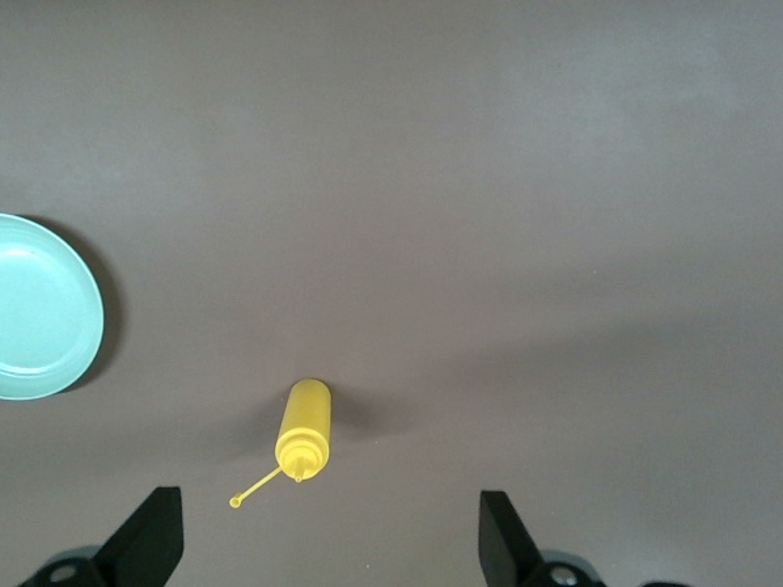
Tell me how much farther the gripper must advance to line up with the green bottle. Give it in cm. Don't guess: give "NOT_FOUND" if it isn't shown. NOT_FOUND
How far ahead of your fingertips is the bottle, counting only the way the gripper faces? Give it in cm. Don't guess: give "NOT_FOUND" if it isn't shown. 27.9 centimetres
